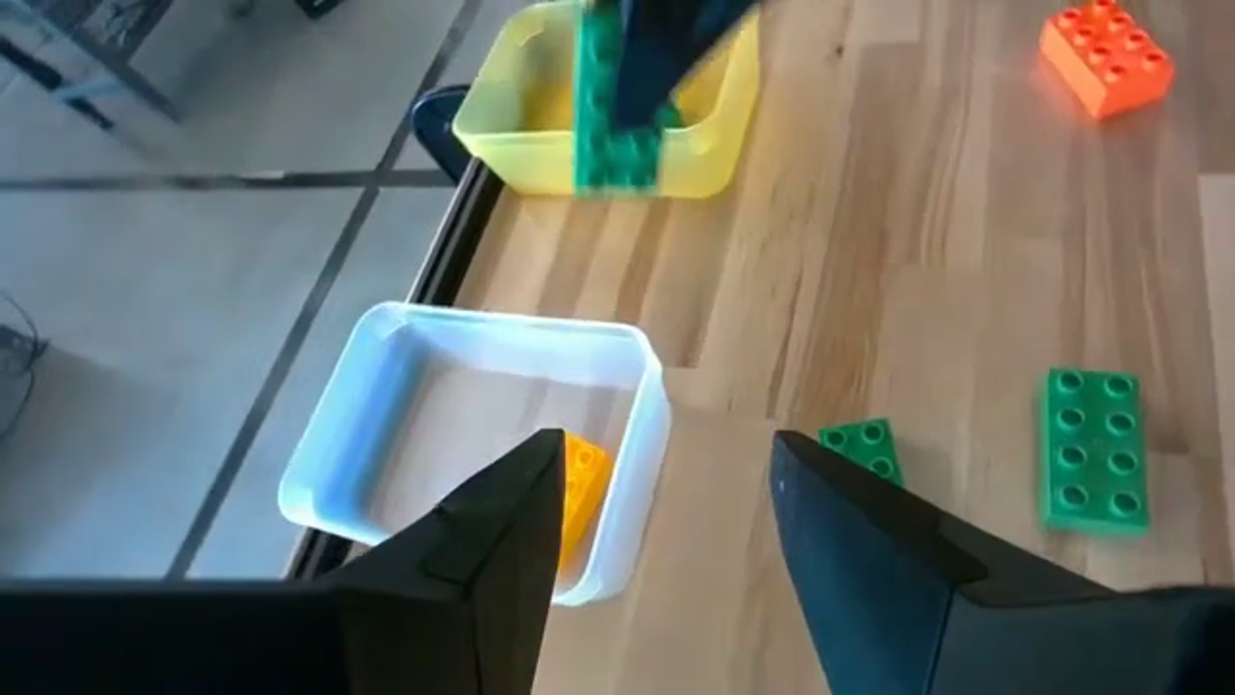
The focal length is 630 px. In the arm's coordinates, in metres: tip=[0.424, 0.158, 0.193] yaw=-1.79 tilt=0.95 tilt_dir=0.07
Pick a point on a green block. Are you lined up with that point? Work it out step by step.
Green block: pixel (1095, 491)
Spot straight below the gripper: (818, 619)
Error right in the image ≈ 0.111 m
Error up in the image ≈ 0.036 m
Image right, in the arm's axes = (cos(yaw), sin(yaw)) = (cos(-1.79), sin(-1.79)) = (-0.217, -0.976)
Image up, in the arm's axes = (-sin(yaw), cos(yaw)) = (0.976, -0.217)
Move = error right × image right + error up × image up = 0.111 × (-0.217, -0.976) + 0.036 × (0.976, -0.217) = (0.011, -0.116) m
Target = tip + move = (0.424, 0.158) + (0.011, -0.116) = (0.435, 0.042) m
Length of the move = √(0.011² + (-0.116)²) = 0.117 m
Lined up (within 0.02 m)? 0.117 ≥ 0.02, so no
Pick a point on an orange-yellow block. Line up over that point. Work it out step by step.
Orange-yellow block: pixel (1100, 49)
Spot straight below the gripper: (818, 619)
Error right in the image ≈ 0.186 m
Error up in the image ≈ 0.259 m
Image right, in the arm's axes = (cos(yaw), sin(yaw)) = (cos(-1.79), sin(-1.79)) = (-0.217, -0.976)
Image up, in the arm's axes = (-sin(yaw), cos(yaw)) = (0.976, -0.217)
Move = error right × image right + error up × image up = 0.186 × (-0.217, -0.976) + 0.259 × (0.976, -0.217) = (0.212, -0.238) m
Target = tip + move = (0.424, 0.158) + (0.212, -0.238) = (0.636, -0.080) m
Length of the move = √(0.212² + (-0.238)²) = 0.319 m
Lined up before the move (within 0.02 m)? 0.319 ≥ 0.02, so no
